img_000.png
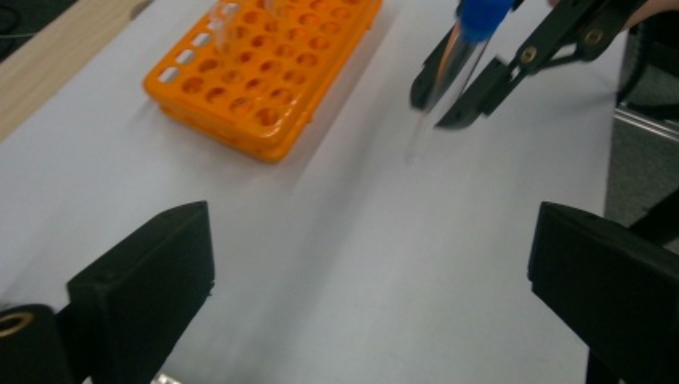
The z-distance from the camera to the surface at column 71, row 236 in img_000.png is 10.4 inches.
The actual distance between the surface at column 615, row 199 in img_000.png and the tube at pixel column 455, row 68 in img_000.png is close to 49.9 inches.
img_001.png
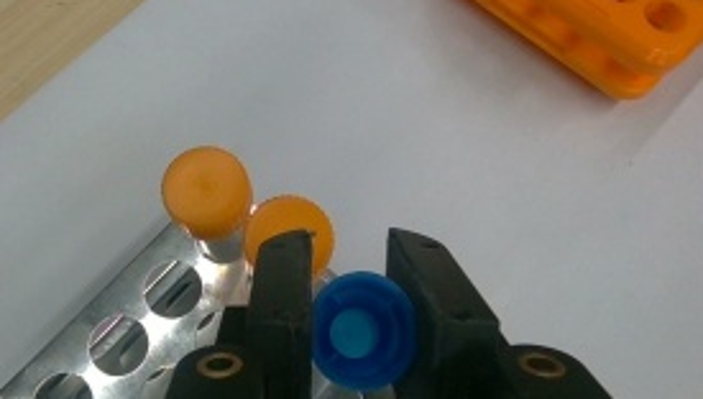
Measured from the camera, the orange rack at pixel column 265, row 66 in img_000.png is 11.5 inches away.
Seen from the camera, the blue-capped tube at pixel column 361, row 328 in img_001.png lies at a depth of 3.5 inches.
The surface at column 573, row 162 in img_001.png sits 11.0 inches from the camera.
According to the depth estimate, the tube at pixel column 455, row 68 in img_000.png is 5.6 inches from the camera.
